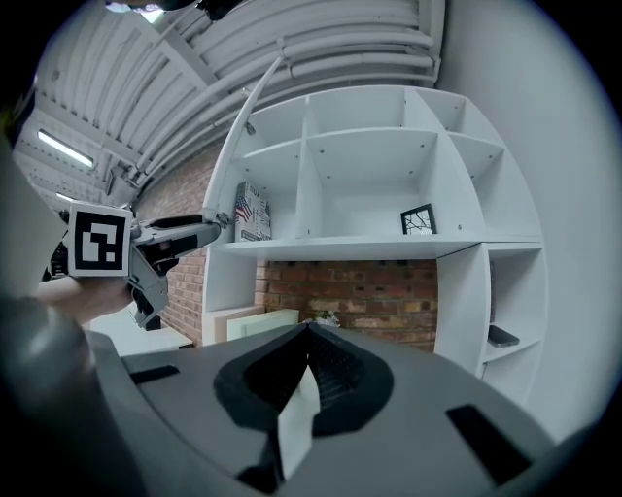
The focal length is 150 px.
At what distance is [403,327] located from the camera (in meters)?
0.453

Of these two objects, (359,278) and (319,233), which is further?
(359,278)

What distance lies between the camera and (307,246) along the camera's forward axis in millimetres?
313

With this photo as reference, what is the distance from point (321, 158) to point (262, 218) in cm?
30.9

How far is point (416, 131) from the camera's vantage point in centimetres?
28.7

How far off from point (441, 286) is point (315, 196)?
0.495 meters

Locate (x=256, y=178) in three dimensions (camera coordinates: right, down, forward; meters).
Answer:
(-0.220, -0.283, 0.527)

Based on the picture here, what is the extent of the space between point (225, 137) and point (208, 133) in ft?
1.051

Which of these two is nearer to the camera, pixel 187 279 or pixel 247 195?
pixel 247 195

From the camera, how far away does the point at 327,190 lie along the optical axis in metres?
0.578

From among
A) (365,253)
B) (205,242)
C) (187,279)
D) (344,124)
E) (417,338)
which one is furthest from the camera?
(187,279)

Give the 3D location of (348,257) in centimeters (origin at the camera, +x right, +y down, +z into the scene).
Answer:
(11.7, 2.6, 46.1)

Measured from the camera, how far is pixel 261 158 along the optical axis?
0.431 meters

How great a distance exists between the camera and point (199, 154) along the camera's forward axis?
1.147 m

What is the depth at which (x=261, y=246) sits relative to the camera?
13.00 inches

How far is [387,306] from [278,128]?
0.901 m

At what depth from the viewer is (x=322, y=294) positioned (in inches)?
22.00

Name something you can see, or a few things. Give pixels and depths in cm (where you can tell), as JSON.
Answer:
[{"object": "brick wall", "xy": [360, 292], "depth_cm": 52.2}, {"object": "ribbed ceiling", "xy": [195, 79]}]
